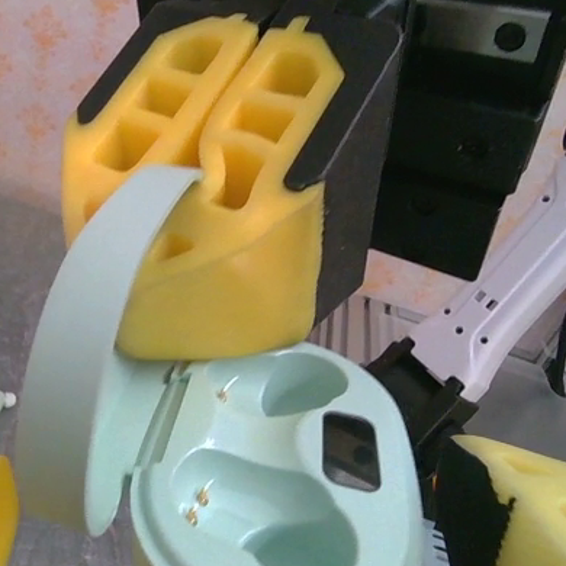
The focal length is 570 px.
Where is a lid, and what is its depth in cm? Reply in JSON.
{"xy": [83, 388], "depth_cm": 6.6}
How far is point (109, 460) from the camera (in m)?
0.080
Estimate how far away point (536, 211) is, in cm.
42.1
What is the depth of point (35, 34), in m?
0.717
